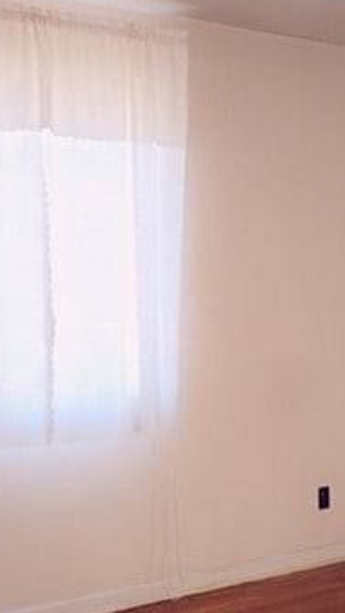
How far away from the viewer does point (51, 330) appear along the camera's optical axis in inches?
122

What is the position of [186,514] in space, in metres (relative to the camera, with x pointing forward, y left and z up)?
(3.56, -0.06, -0.90)

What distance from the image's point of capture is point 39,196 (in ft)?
10.1

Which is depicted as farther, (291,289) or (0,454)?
(291,289)

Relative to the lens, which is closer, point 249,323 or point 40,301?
point 40,301

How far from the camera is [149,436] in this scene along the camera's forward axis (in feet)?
11.3

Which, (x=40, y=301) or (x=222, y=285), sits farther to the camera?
(x=222, y=285)

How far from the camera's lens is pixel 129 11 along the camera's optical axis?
3.43 m

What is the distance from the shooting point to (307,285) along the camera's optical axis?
390 cm

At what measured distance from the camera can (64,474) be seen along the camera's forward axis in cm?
327

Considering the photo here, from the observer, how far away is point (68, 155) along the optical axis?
10.4 ft

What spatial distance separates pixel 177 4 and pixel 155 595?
236 cm

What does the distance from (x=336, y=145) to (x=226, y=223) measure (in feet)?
2.35

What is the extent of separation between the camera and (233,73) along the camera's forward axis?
12.1 feet

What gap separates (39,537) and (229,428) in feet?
3.20

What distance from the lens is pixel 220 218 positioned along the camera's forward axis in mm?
3662

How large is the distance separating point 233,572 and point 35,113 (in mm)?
2101

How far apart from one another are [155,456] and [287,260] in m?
1.08

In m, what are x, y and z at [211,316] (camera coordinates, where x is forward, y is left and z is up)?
(3.63, -0.17, -0.05)

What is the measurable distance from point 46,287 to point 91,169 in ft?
1.54

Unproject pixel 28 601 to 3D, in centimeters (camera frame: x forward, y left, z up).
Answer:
(319, 57, -116)
